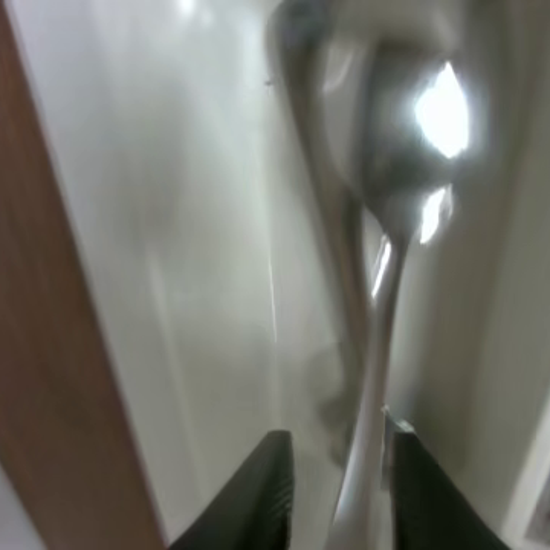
Query: Estimate the sideways and vertical offset of the spoon at x=413, y=115 from the gripper's line of sight. Use meters.
Result: Right 0.020 m / up 0.054 m
Query: Depth to the spoon at x=413, y=115, please. Use meters.
Result: Around 0.132 m
